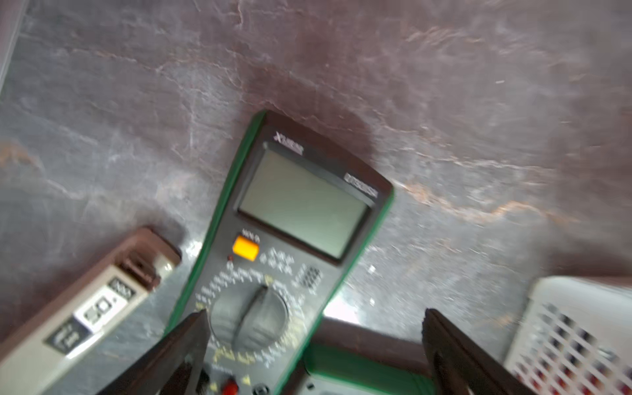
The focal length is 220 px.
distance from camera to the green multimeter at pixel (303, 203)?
124 mm
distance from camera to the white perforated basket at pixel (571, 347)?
162 mm
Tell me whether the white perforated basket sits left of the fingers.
no
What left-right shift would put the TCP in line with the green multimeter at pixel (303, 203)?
6 mm left
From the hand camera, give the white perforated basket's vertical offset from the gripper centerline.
77 mm down
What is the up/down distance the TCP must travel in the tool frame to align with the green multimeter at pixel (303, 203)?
29 mm up
